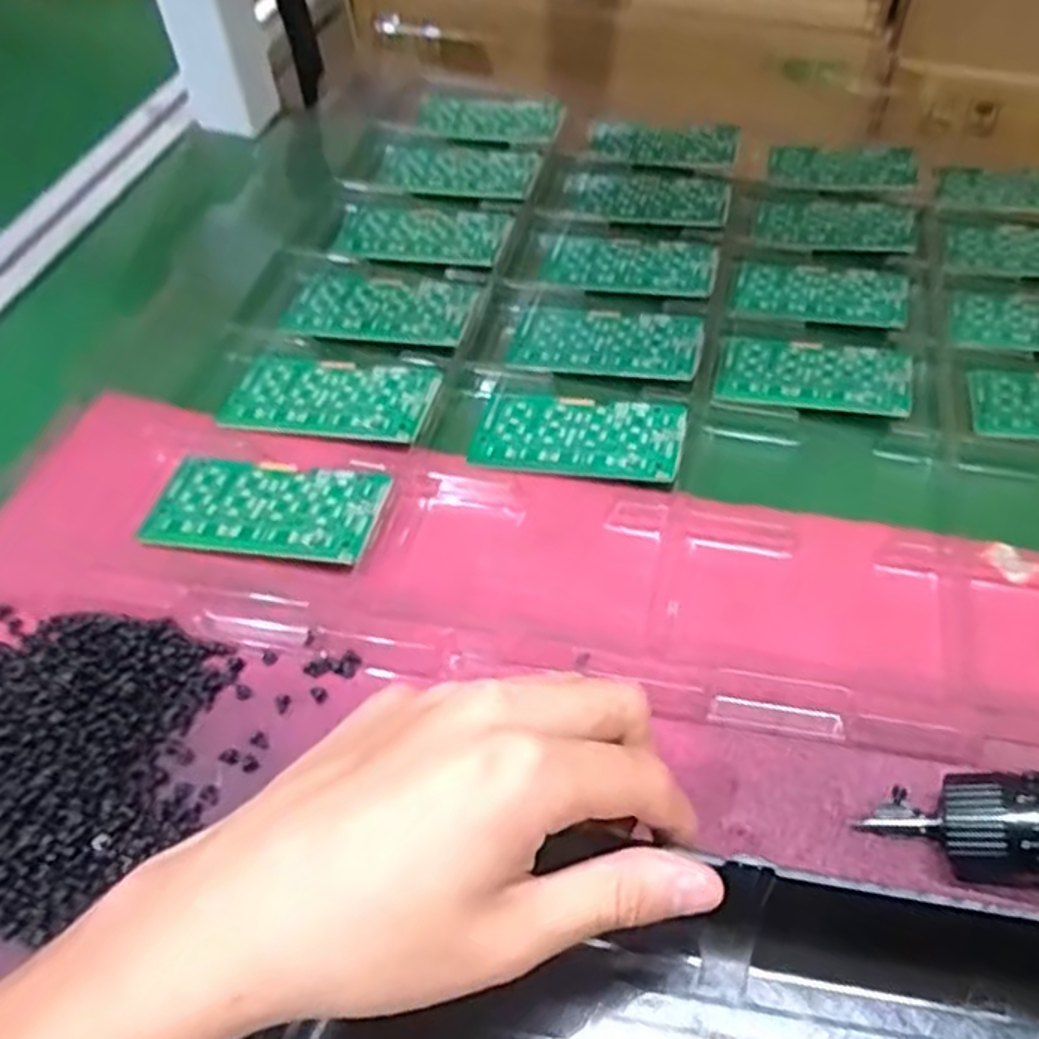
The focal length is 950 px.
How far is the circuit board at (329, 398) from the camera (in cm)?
44.5
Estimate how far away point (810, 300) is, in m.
0.52
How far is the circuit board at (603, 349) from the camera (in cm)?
48.3
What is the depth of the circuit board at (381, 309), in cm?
49.4
